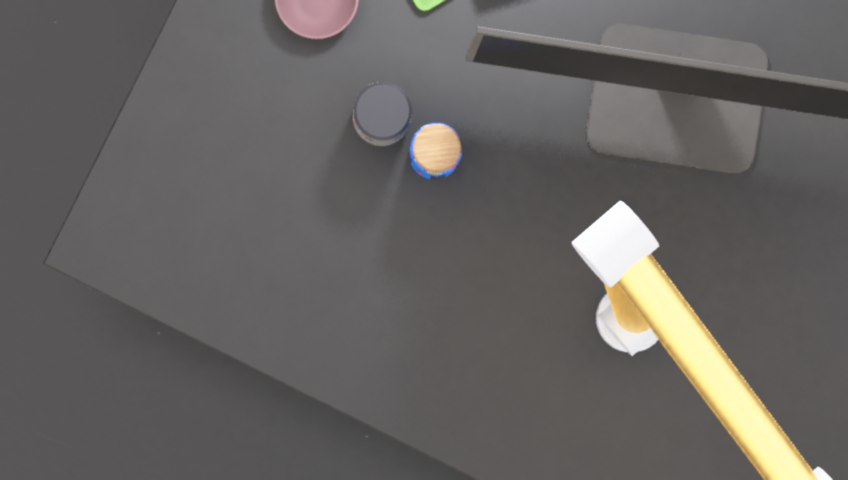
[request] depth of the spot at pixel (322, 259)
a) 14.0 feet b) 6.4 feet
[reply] a
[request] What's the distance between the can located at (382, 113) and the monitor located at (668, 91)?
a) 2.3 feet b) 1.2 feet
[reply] b
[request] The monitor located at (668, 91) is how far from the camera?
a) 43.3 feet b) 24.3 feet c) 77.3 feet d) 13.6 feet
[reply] d
